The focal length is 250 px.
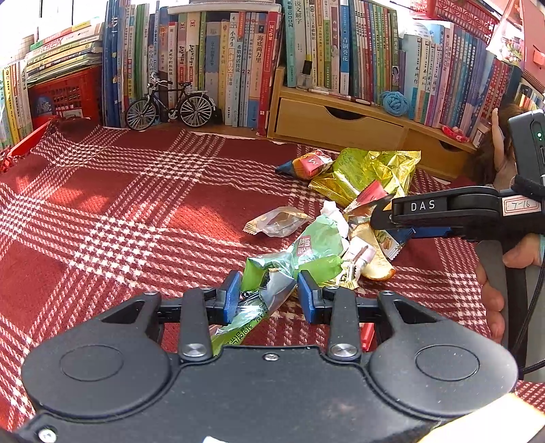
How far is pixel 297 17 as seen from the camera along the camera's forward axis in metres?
0.358

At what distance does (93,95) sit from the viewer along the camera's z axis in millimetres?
387

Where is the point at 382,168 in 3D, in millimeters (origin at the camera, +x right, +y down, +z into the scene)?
(159, -67, 336)

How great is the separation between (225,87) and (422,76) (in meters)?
0.377

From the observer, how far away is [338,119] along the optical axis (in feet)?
1.370

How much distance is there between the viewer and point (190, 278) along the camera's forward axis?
0.209 meters

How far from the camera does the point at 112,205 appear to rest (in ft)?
0.855

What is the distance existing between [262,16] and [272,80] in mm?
124

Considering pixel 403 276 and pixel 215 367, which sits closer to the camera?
pixel 215 367

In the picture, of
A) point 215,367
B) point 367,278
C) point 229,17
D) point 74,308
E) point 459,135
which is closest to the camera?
point 215,367

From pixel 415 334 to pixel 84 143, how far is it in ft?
1.702

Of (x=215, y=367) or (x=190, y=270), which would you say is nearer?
(x=215, y=367)

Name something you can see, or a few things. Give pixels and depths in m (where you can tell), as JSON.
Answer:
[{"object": "small red packet", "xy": [312, 164], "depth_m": 0.315}, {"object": "crumpled green wrapper", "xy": [317, 244], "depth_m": 0.180}, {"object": "red plaid cloth", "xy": [119, 204], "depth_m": 0.263}, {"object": "clear wrapper", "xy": [278, 222]}]

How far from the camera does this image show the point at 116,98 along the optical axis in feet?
1.328

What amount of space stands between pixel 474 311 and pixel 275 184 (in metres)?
0.301

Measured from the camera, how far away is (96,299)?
0.174m

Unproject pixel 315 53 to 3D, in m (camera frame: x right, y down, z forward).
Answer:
(0.084, -0.305, 0.406)

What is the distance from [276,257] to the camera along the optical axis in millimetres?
155
